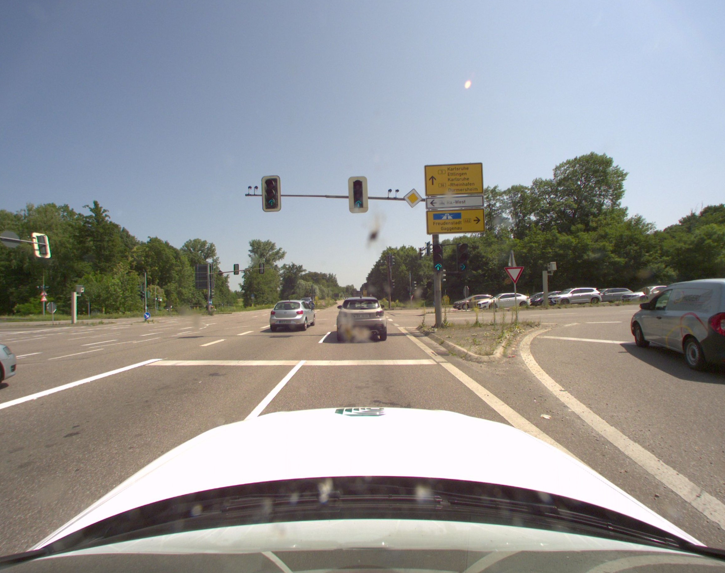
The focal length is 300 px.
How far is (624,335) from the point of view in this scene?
33.9 ft

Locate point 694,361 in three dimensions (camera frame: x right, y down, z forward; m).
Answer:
(6.52, 1.47, 6.03)

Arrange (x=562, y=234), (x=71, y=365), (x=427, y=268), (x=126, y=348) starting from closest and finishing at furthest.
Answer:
(x=71, y=365) < (x=126, y=348) < (x=562, y=234) < (x=427, y=268)

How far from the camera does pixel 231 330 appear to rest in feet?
48.6

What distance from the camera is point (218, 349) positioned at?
29.1 feet

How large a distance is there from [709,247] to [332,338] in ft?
197

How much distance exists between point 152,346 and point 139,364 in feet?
11.2

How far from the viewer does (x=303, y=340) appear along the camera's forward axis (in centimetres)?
1084

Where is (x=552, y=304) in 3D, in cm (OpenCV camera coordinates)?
(1731, 170, 2787)

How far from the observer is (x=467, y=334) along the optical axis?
10552 millimetres

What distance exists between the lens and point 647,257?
4042 centimetres

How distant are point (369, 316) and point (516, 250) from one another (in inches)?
1719

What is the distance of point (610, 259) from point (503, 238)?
1619 cm

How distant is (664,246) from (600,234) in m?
9.43

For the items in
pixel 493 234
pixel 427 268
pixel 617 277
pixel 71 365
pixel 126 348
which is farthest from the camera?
pixel 427 268

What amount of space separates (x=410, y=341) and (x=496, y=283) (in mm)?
41798

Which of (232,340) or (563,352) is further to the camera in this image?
(232,340)

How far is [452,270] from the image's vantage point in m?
52.1

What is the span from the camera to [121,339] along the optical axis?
13.0m

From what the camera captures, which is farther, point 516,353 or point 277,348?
point 277,348

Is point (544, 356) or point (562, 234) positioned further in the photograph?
point (562, 234)

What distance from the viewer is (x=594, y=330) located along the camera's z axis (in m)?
11.6

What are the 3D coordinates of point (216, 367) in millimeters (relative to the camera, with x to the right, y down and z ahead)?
(-3241, 1768, 6528)
